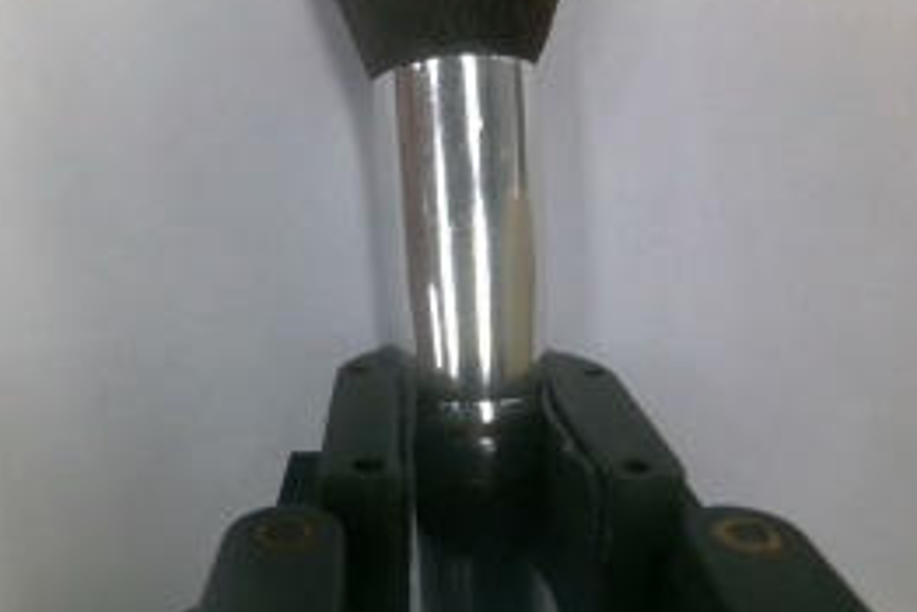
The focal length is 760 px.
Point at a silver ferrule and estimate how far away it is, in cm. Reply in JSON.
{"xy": [456, 124], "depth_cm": 7.9}
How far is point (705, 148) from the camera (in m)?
0.11
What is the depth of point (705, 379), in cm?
11.0
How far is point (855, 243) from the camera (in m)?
0.11
